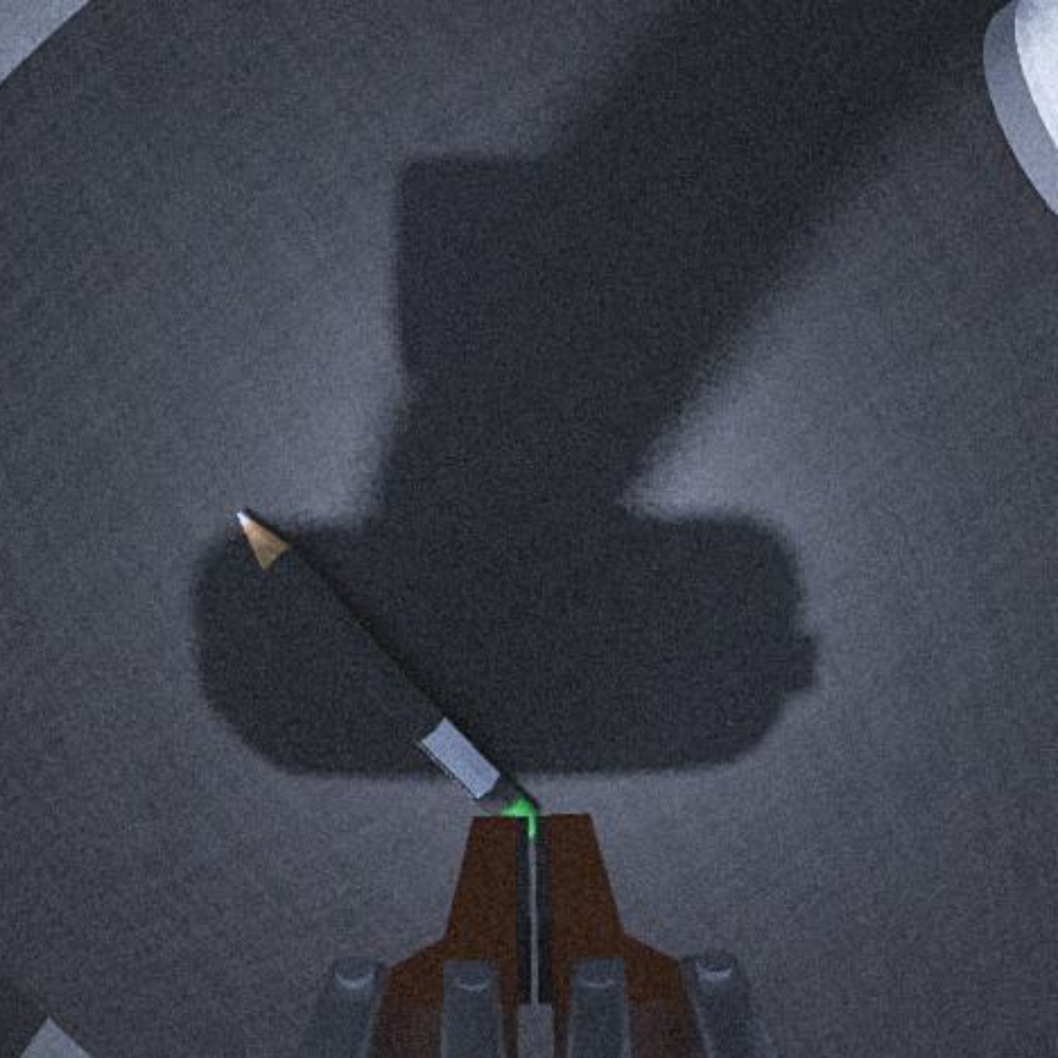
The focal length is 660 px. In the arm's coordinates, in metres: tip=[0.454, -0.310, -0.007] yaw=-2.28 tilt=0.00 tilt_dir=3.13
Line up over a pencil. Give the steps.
Pencil: at (383, 677)
Spot straight below the gripper: (529, 750)
Gap right in the image ≈ -0.033 m
Gap up in the image ≈ 0.023 m
Image right, in the arm's axes = (cos(yaw), sin(yaw)) = (cos(-2.28), sin(-2.28)) = (-0.651, -0.759)
Image up, in the arm's axes = (-sin(yaw), cos(yaw)) = (0.759, -0.651)
Move = gap right × image right + gap up × image up = -0.033 × (-0.651, -0.759) + 0.023 × (0.759, -0.651) = (0.039, 0.010) m
Goal = tip + move = (0.454, -0.310) + (0.039, 0.010) = (0.493, -0.300) m
Length of the move = √(0.039² + 0.010²) = 0.040 m
Lined up before moving (within 0.02 m)? 0.040 ≥ 0.02, so no
